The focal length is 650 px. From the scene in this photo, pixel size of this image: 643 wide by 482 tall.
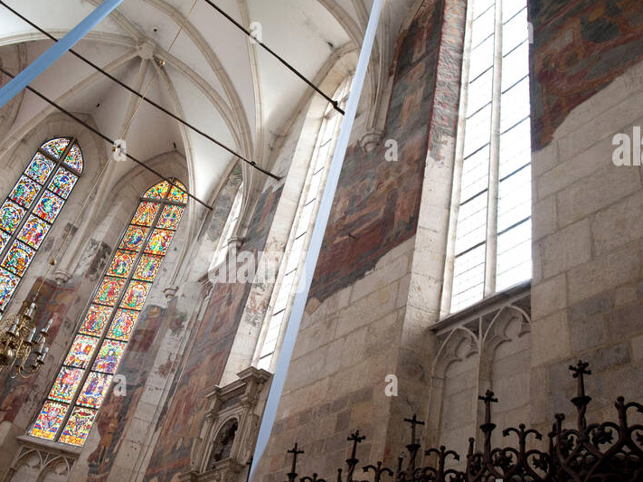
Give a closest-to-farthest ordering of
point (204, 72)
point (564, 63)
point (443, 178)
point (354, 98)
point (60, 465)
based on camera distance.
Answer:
point (354, 98)
point (564, 63)
point (443, 178)
point (60, 465)
point (204, 72)

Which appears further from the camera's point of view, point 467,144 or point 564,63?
point 467,144

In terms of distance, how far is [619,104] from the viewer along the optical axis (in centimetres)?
548

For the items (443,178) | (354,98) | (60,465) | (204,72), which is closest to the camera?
(354,98)

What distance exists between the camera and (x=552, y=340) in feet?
14.8

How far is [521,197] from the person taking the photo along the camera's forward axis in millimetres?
6791

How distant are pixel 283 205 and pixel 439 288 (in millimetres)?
5583

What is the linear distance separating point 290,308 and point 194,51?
7629 mm

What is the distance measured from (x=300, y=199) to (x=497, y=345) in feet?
22.6

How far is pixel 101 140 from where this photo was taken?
17236 millimetres

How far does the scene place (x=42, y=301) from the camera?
14.5 metres

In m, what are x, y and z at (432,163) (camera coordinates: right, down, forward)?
(1.26, -0.87, 7.85)

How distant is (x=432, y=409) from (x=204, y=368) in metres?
5.13

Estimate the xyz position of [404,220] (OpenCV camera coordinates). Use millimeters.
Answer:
(905, -211, 7441)

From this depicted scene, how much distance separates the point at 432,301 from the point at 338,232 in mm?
2258

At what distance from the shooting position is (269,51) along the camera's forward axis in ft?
40.9

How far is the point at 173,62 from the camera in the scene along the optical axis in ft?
48.7

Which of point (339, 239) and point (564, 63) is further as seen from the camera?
point (339, 239)

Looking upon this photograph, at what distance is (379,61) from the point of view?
1064 cm

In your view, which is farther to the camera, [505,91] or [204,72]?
[204,72]

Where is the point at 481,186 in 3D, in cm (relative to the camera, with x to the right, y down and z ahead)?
(172, -56, 742)

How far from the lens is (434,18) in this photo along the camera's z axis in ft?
34.0

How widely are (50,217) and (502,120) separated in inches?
469
